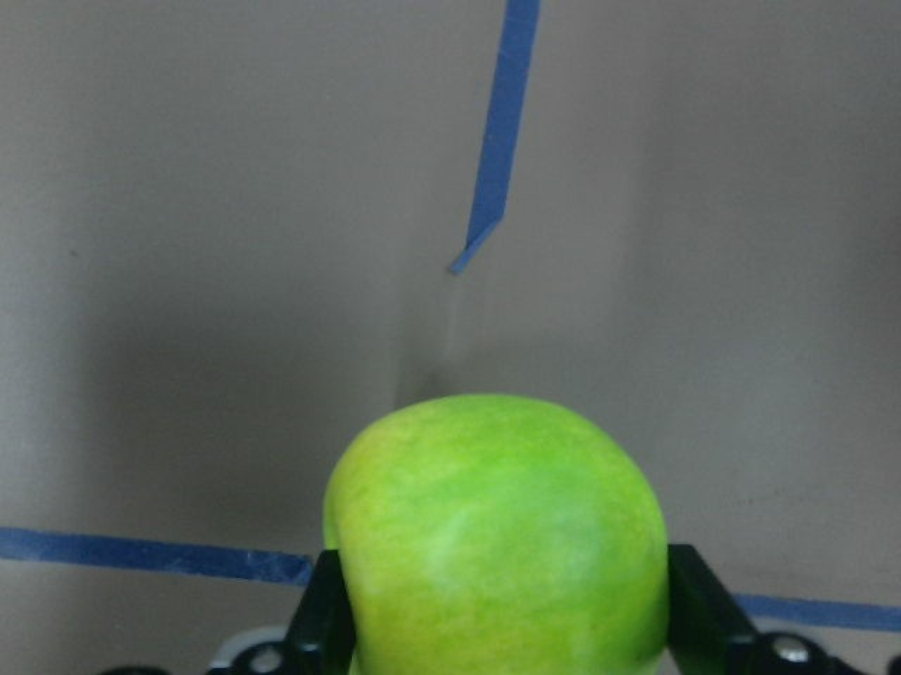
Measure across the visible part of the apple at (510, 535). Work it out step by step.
True span ~ 8.3 cm
Edge pixels: (325, 535), (666, 535)
Span in pixels = 666 - 325 = 341 px
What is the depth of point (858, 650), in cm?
24.2
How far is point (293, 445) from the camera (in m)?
0.207
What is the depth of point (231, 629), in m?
0.214
